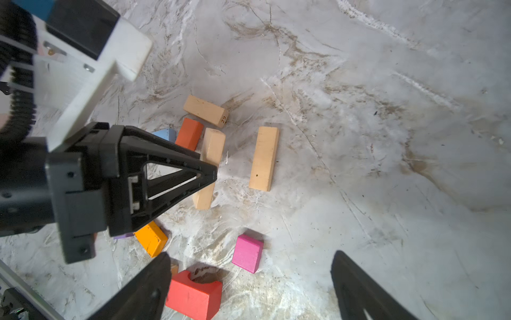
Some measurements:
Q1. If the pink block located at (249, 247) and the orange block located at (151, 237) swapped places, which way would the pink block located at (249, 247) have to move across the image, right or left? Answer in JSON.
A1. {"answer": "left"}

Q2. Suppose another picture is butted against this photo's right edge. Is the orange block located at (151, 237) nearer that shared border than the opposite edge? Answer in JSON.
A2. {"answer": "no"}

